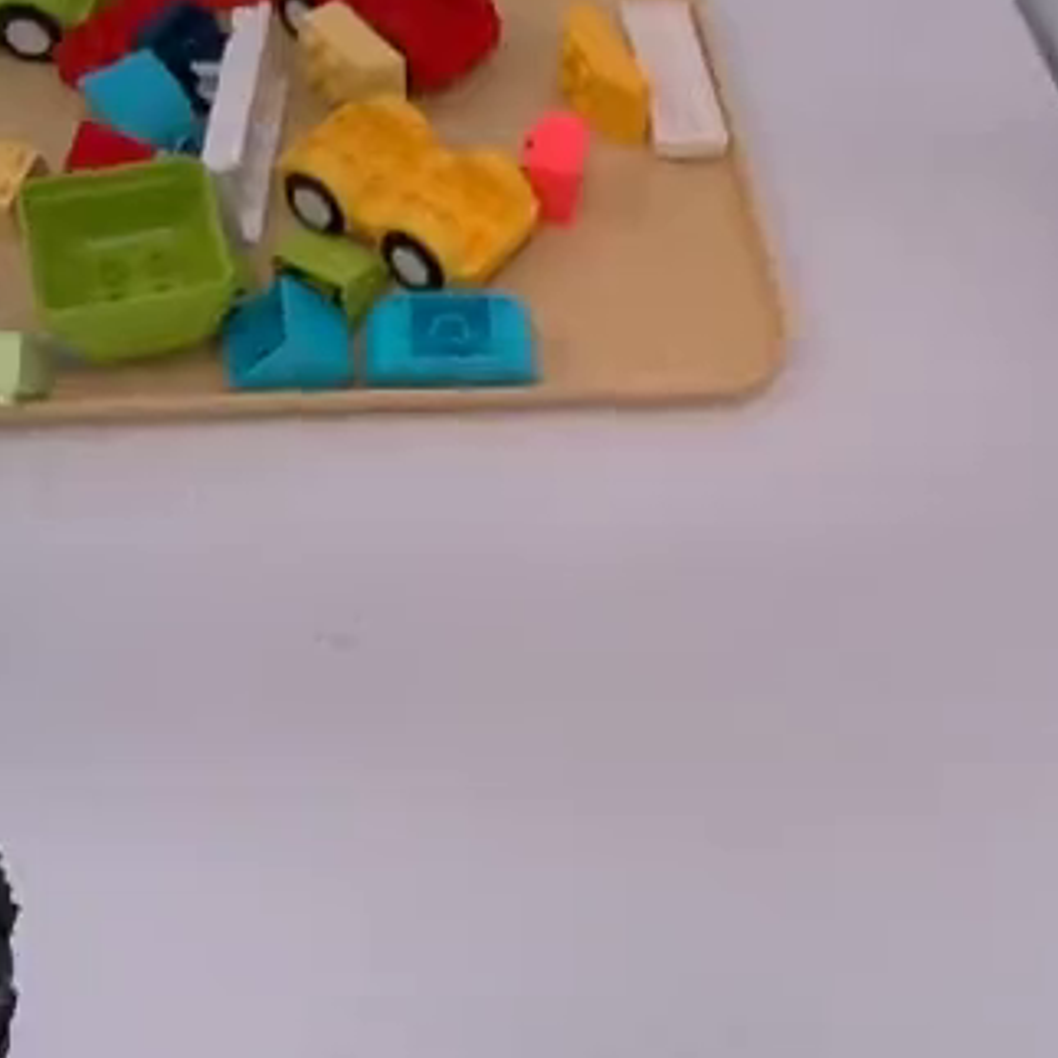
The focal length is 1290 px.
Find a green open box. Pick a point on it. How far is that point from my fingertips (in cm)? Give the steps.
Where the fingertips would meet: at (629, 905), depth ≈ 9.5 cm
Green open box: at (129, 260), depth ≈ 46.7 cm
Ahead = object depth - fingertip depth = 46.7 - 9.5 = 37.2 cm
Right of the fingertips ≈ -17.9 cm
Down from the fingertips ≈ -9.8 cm
Straight-line distance = √(ahead² + right² + down²) = √(37.2² + (-17.9)² + (-9.8)²) = 42.4 cm
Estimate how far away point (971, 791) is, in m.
0.413
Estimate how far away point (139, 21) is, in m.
0.541
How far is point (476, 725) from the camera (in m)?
0.405
